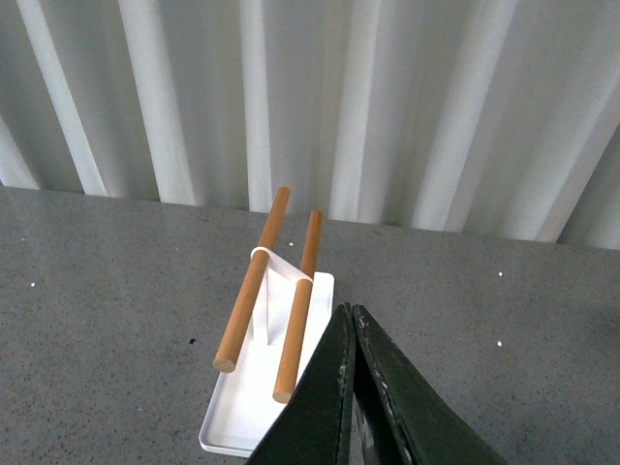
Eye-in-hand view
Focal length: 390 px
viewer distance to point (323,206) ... 26.1 in.
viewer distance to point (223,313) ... 18.2 in.
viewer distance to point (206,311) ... 18.3 in.
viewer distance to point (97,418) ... 13.7 in.
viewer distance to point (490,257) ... 23.3 in.
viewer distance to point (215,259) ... 21.6 in.
